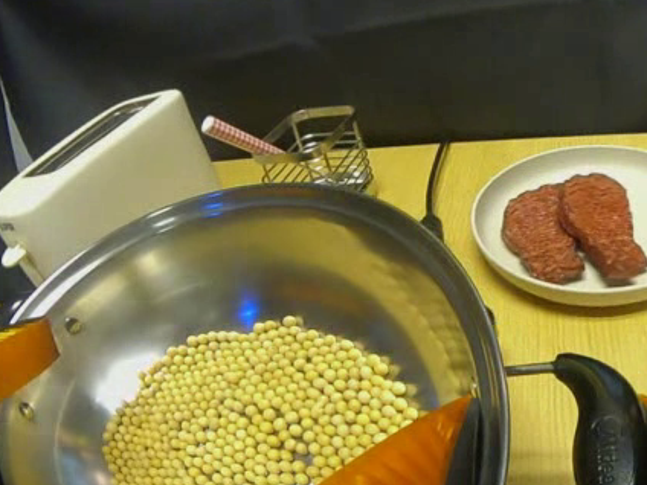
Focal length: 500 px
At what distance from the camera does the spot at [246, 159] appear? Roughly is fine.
66 centimeters

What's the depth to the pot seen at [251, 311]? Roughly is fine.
28 centimeters

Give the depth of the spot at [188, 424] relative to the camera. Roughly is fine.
23 centimeters

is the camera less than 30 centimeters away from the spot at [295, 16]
no

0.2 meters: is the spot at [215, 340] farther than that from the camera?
yes

